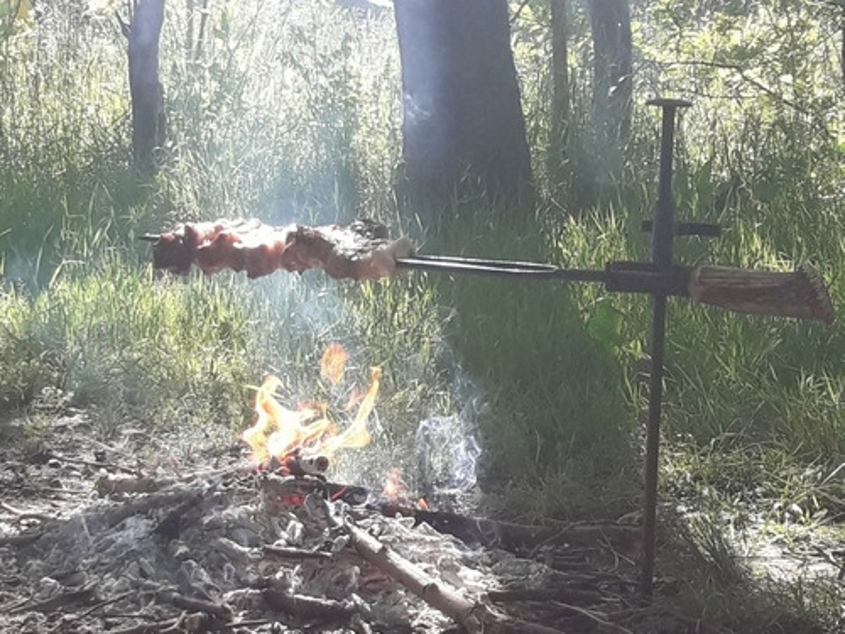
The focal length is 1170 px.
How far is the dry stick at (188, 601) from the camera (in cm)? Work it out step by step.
Endpoints: (133, 585), (232, 615)
Actual span: about 22.9 cm
Apparent span = sqrt((232 - 133)^2 + (615 - 585)^2) = 103 px
Depth = focal length * actual span / apparent span = 1170 * 22.9 / 103 = 260.1 cm
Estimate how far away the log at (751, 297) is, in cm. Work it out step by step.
Endpoints: (689, 281), (830, 296)
Actual span: about 27.9 cm
Apparent span = sqrt((830 - 689)^2 + (296 - 281)^2) = 142 px
Depth = focal length * actual span / apparent span = 1170 * 27.9 / 142 = 229.9 cm
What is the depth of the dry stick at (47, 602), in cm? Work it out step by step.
Endpoints: (8, 610), (93, 593)
Actual span: about 20.0 cm
Apparent span = sqrt((93 - 8)^2 + (610 - 593)^2) = 87 px
Depth = focal length * actual span / apparent span = 1170 * 20.0 / 87 = 269.0 cm
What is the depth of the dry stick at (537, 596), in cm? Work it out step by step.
Endpoints: (487, 596), (601, 596)
Actual span: about 26.1 cm
Apparent span = 601 - 487 = 114 px
Depth = focal length * actual span / apparent span = 1170 * 26.1 / 114 = 267.9 cm
